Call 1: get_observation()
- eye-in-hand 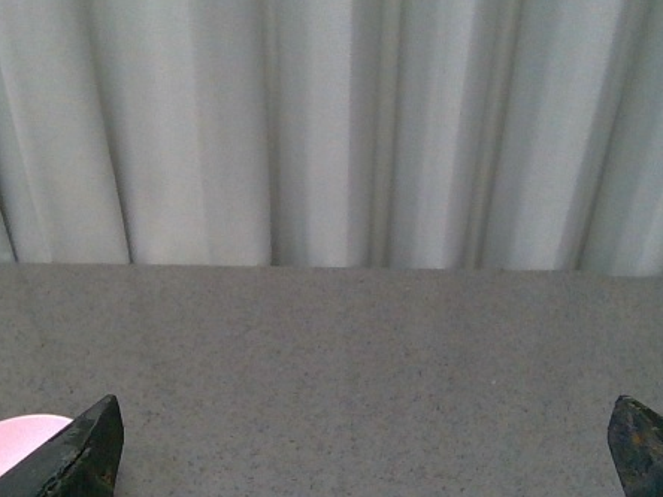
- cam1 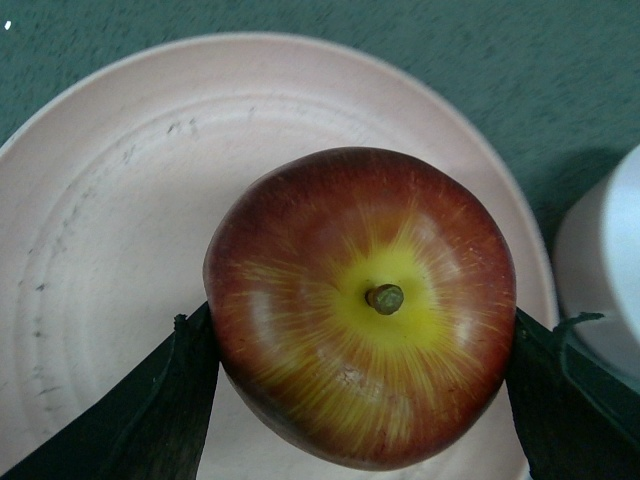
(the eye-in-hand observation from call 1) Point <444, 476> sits 44.1 cm from the camera.
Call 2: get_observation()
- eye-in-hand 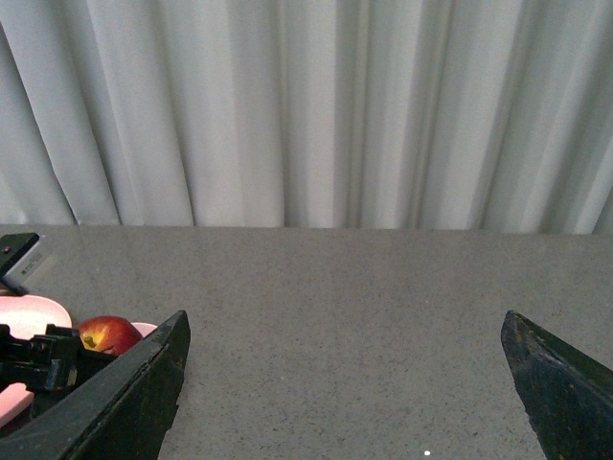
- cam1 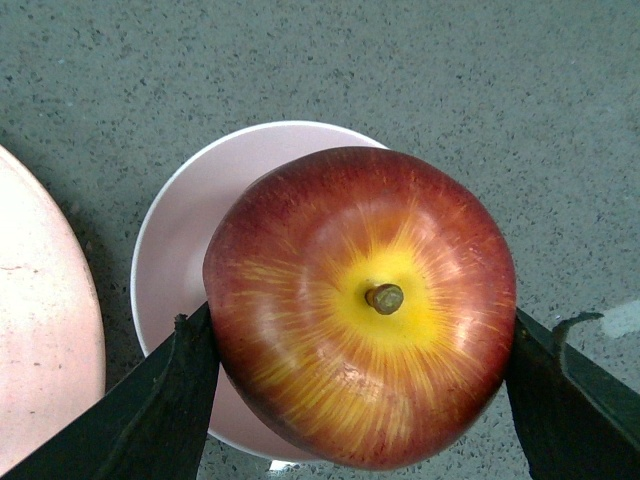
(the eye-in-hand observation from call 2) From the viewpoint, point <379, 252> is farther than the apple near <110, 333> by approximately 27.7 cm.
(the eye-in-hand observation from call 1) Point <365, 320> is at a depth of 62.5 cm.
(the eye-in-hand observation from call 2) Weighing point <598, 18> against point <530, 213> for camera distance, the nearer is point <598, 18>.
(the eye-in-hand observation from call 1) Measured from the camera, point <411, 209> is 72.0 cm away.
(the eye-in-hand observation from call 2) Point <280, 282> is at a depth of 58.0 cm.
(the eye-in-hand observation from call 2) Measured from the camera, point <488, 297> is 54.6 cm away.
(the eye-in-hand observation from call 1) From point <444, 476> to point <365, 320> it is 21.3 cm.
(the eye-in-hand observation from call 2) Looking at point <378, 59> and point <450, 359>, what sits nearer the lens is point <450, 359>.
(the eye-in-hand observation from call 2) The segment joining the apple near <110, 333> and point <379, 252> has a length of 42.6 cm.
